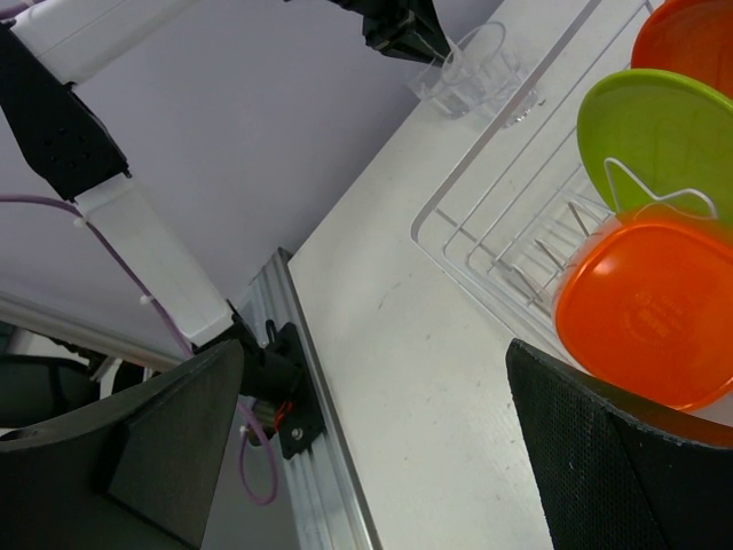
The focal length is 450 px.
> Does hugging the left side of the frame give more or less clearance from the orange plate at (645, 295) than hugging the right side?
more
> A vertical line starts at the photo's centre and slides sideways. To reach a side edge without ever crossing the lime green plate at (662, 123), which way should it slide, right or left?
left
